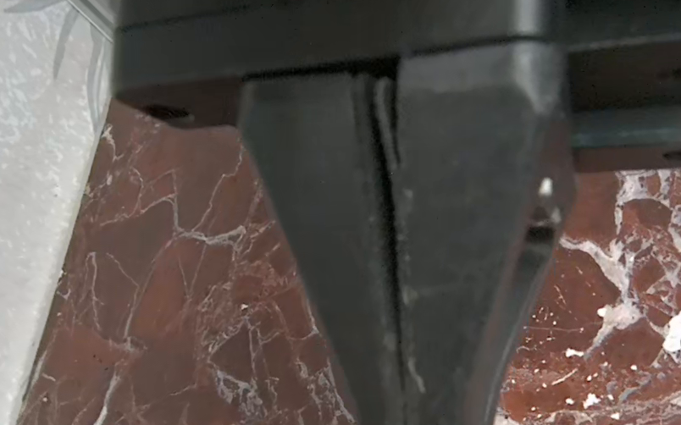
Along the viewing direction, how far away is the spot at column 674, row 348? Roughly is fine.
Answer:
I'd estimate 29cm.
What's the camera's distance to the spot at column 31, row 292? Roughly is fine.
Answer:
Close to 62cm.
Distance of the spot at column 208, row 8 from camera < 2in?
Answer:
No.
